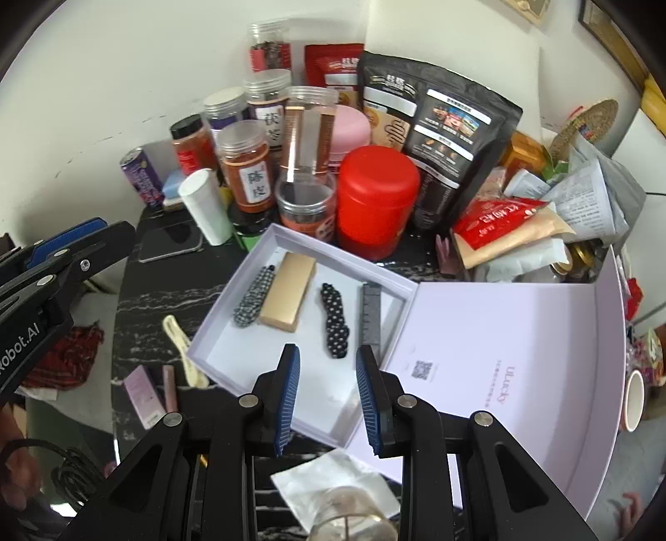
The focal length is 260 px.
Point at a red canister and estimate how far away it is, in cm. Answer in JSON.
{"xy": [377, 200], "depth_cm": 27.5}
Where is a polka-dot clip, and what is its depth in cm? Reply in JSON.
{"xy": [335, 318], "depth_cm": 32.4}
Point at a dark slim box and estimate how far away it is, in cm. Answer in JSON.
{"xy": [371, 318], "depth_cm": 33.0}
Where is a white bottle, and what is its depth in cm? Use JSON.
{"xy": [206, 206], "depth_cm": 32.9}
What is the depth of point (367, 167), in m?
0.274
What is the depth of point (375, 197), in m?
0.272
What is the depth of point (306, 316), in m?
0.352
